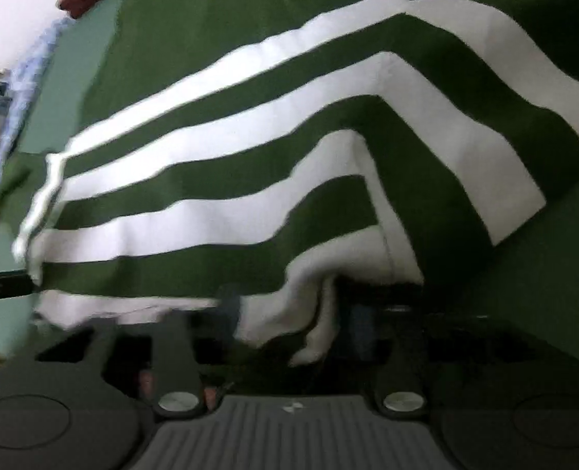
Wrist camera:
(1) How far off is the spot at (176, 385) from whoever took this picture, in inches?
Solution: 2.6
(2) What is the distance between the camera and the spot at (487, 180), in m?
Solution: 0.154
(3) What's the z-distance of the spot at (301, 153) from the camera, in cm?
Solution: 20.4
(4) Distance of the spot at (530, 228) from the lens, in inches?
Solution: 5.9
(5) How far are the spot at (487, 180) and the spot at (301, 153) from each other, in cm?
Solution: 9.8
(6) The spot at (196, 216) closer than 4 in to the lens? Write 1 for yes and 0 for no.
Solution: 0
